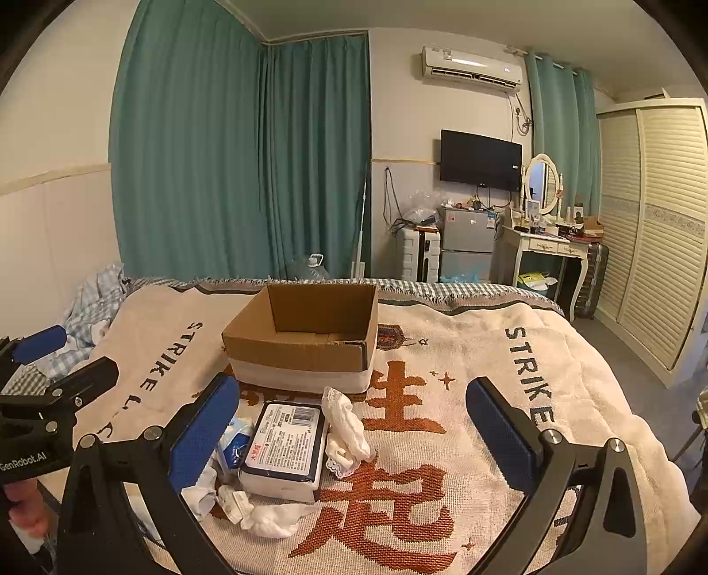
The small fridge at [466, 241] and the crumpled white cloth at [270, 518]: which one is nearer to the camera? Tell me briefly. -> The crumpled white cloth is closer.
Between the small blue-and-white packet at [232, 440] and the dressing table at [546, 247], which is further from where the shot was taken? Tell me briefly. -> the dressing table
Depth of pixel [293, 418] from the viewer (cm)? Tell me briefly. -> 29 cm, roughly.
If I'm looking through this camera, how far away is the cream blanket at [465, 442] (cm)? Tell me briefly. -> Maybe 31 cm.
Is pixel [336, 263] in front of the dark-edged tissue pack at [285, 445], as seen from the camera? -> No.
Is pixel [362, 73] less than 400 cm away from where the picture was taken? -> Yes.
